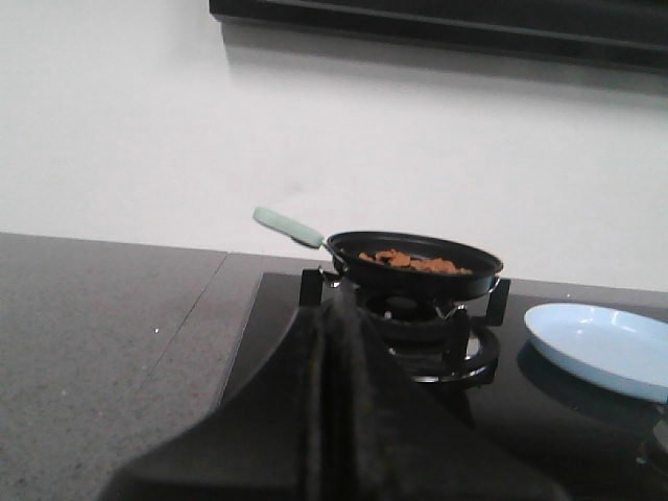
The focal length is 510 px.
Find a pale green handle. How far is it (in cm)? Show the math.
Position in the image: (289, 225)
Edges: (254, 210), (323, 245)
Size in the image = √((323 - 254)² + (245 - 210)²) = 77 px
Physical size ≈ 6.5 cm
Distance = focal length · physical size / size in the image = 510 · 6.5 / 77 = 43.1 cm
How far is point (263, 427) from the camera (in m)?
0.067
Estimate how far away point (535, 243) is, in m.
0.772
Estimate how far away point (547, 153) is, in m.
0.740
